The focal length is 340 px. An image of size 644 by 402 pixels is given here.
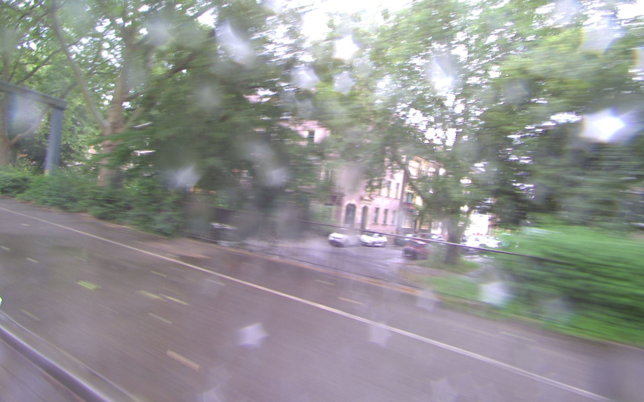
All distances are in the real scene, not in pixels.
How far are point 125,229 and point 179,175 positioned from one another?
2.60 m

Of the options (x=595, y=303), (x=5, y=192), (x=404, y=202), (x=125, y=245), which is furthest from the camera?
(x=404, y=202)

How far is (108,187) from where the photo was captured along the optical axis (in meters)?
13.0

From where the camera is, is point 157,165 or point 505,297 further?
point 157,165

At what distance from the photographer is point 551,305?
5291 mm

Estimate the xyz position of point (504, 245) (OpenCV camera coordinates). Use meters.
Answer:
(3.39, 0.80, 6.37)

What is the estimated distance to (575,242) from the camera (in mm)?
5459

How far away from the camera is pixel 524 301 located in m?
5.58

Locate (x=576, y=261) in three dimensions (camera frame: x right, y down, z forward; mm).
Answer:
(3771, 867, 5061)

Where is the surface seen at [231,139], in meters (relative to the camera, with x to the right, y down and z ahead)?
(-2.29, -1.49, 8.76)

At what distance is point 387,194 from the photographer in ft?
153

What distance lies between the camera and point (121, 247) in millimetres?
7938

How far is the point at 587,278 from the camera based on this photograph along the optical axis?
16.2 feet

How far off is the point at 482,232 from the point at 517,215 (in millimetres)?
66719

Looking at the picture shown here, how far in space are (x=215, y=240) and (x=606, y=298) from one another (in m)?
9.70

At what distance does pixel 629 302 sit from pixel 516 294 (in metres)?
1.46

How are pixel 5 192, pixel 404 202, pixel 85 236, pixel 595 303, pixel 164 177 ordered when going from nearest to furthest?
pixel 595 303
pixel 85 236
pixel 164 177
pixel 5 192
pixel 404 202

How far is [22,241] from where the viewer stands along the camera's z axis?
737cm

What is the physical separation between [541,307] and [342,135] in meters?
6.93

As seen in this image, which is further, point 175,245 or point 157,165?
point 157,165

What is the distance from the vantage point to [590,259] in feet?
16.6

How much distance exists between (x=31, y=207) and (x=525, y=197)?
2191 cm
